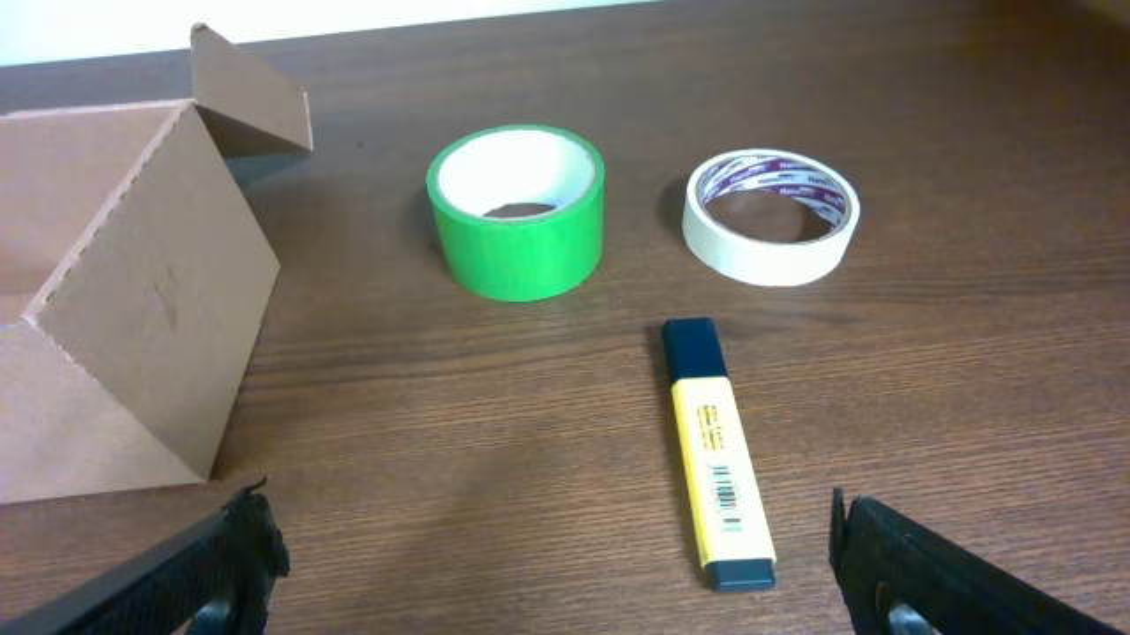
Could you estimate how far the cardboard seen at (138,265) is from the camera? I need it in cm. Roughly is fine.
21 cm.
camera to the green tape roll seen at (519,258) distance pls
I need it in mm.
277 mm.
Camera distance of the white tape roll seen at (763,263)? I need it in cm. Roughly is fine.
29 cm.
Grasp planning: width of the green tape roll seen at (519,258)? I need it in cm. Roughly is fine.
8 cm.
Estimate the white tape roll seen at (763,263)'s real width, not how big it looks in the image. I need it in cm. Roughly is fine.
9 cm.
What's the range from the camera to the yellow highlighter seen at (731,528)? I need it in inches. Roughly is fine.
8 in.
